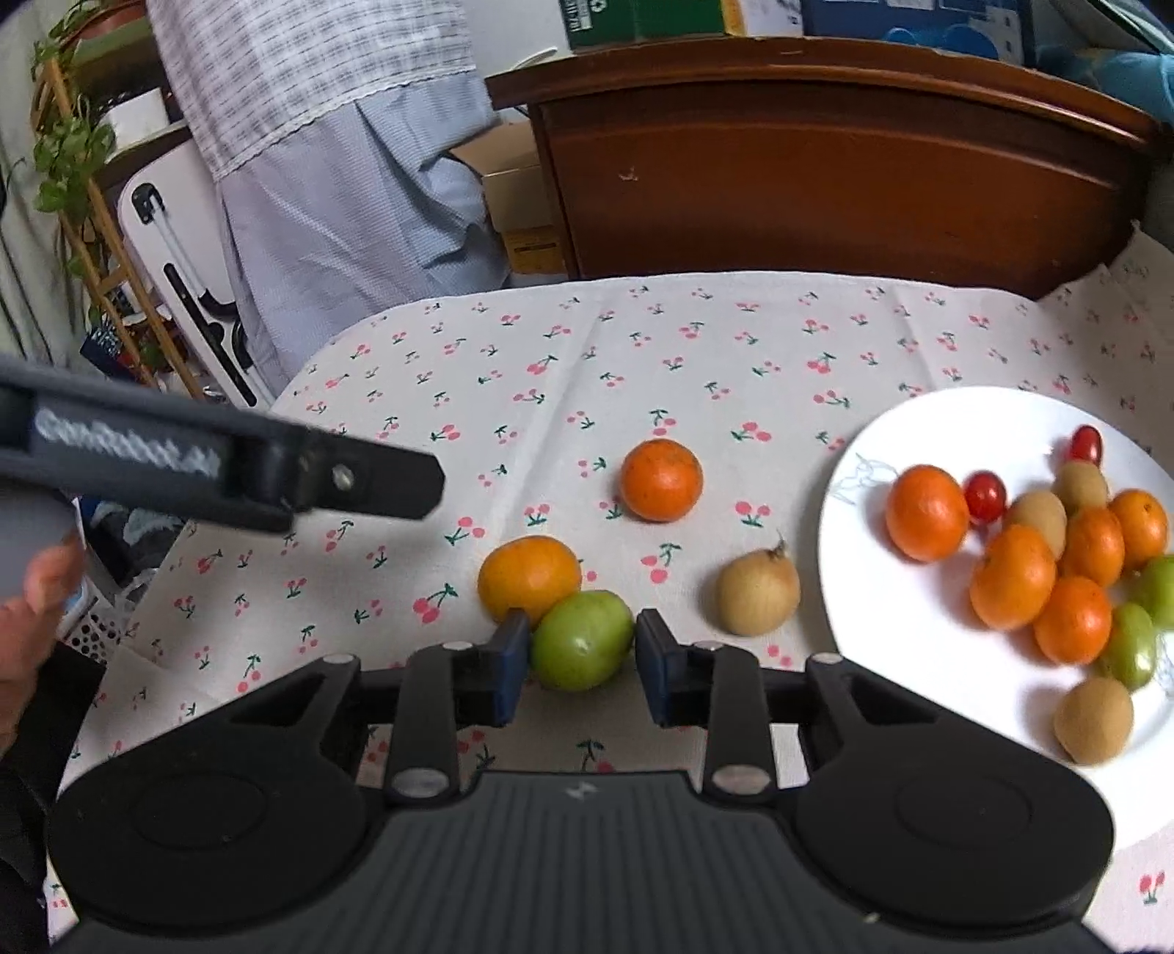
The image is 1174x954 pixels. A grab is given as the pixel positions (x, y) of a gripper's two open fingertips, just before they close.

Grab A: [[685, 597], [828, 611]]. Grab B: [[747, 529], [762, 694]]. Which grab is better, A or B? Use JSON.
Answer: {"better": "B", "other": "blocked"}

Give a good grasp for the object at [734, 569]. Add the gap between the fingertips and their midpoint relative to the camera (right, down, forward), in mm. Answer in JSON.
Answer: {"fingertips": [[743, 551], [776, 663]], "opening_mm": 45, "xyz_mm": [59, 37, 172]}

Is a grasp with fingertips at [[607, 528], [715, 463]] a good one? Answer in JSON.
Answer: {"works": true}

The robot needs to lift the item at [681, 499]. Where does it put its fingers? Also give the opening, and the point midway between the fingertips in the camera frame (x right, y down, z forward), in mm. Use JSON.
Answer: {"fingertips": [[597, 503], [729, 486]], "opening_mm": 53, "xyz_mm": [32, 0, 213]}

